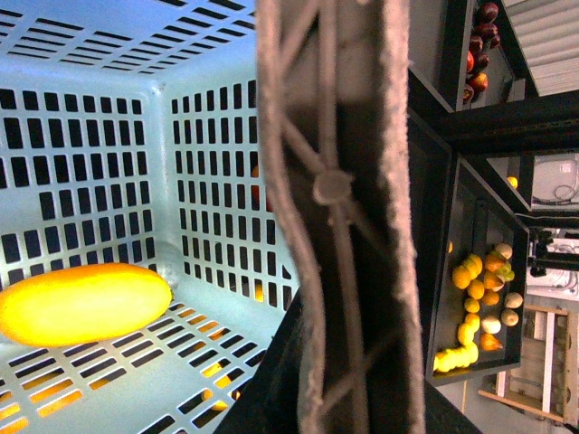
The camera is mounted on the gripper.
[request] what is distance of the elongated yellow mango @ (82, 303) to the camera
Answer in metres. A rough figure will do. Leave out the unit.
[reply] 0.25
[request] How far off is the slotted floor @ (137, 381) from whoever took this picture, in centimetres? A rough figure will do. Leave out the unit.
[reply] 25
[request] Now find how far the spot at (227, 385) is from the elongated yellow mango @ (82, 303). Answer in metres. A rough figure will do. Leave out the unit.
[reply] 0.11
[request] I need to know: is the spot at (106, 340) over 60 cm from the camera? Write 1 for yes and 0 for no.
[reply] 0
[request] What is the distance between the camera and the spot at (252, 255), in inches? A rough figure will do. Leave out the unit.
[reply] 12
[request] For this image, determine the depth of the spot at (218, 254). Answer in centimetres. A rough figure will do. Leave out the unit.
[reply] 32
